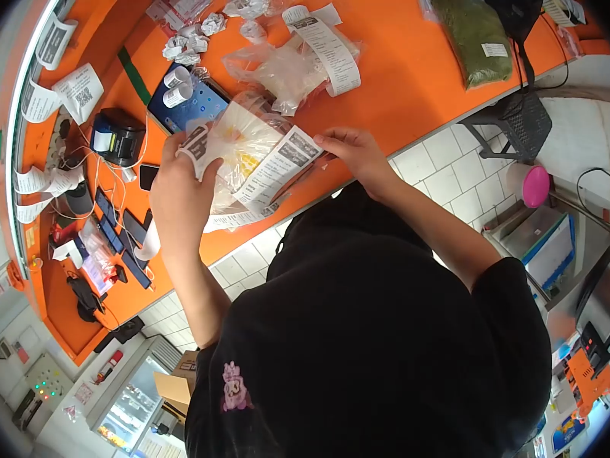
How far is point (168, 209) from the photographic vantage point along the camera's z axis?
0.219m

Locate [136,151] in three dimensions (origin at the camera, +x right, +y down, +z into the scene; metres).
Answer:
(-0.476, -0.220, 0.511)

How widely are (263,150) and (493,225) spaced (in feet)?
4.952

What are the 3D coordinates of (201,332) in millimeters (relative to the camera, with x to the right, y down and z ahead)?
(-153, 155, 300)

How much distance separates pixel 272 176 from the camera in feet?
1.086

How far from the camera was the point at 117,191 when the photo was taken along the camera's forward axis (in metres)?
0.573

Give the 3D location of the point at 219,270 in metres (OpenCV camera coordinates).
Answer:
(-0.606, 0.293, 1.579)

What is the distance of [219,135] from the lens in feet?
0.933

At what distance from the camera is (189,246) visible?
0.781ft

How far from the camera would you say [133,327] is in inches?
83.83

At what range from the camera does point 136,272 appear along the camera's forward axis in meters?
0.700

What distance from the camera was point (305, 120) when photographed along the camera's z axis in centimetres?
38.8

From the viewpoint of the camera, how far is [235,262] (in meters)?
1.572
